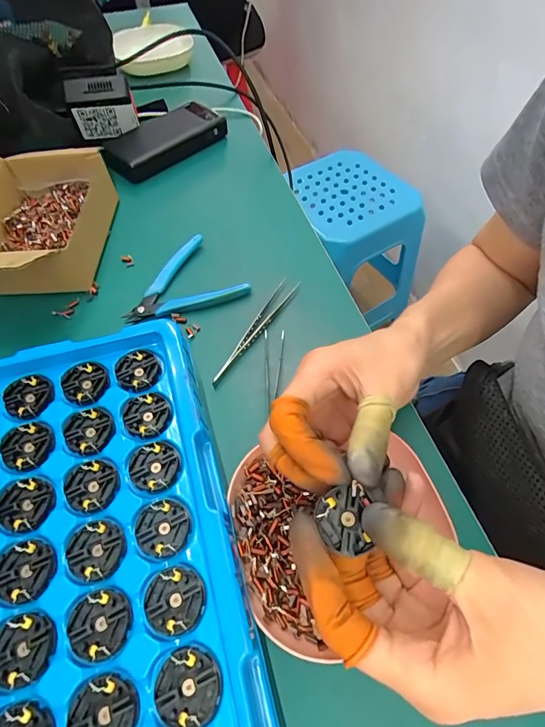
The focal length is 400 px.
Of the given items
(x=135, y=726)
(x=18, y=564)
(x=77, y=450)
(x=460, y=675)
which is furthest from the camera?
(x=77, y=450)

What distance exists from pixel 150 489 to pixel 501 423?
0.285m

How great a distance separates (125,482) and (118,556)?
4.3cm

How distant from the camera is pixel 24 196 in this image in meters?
0.442

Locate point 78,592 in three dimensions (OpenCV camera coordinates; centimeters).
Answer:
(-10.6, 12.4, 21.9)

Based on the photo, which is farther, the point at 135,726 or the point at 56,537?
the point at 56,537

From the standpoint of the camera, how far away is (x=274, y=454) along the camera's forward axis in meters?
0.222

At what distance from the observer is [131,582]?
223mm

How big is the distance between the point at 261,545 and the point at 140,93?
0.565 meters

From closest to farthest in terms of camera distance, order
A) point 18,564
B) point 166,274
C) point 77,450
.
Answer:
point 18,564 < point 77,450 < point 166,274

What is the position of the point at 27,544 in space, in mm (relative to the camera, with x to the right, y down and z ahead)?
(-141, 104, 231)

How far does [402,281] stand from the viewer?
1.024 metres

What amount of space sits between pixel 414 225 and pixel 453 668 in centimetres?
89.6

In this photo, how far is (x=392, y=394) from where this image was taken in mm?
220

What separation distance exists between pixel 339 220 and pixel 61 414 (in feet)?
2.384

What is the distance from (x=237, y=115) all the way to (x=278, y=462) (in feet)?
1.679

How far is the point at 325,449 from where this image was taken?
0.650ft

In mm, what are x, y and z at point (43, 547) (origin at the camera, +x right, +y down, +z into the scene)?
(-132, 106, 231)

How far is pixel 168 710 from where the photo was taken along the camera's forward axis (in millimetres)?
192

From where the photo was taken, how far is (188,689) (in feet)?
0.652

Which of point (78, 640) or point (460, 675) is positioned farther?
point (78, 640)

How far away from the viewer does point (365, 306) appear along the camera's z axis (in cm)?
136.6

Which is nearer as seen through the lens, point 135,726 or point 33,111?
point 135,726
